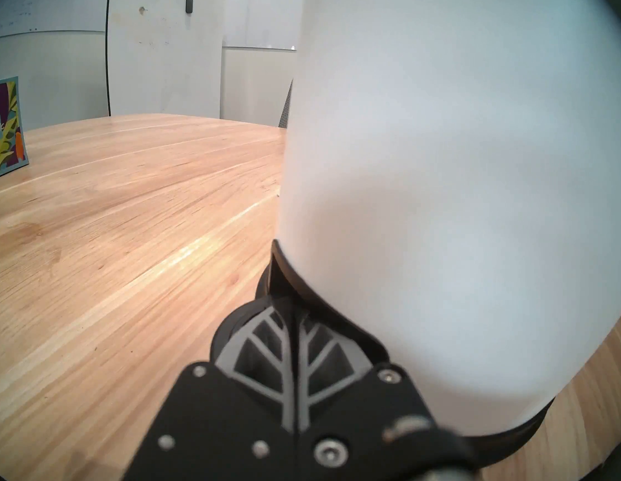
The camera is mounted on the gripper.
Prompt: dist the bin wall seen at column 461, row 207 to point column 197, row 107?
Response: 110.5 inches.

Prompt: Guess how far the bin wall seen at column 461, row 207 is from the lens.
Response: 2.4 inches.

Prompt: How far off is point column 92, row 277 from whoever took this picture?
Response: 5.6 inches.

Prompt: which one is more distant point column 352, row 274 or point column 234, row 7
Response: Point column 234, row 7.

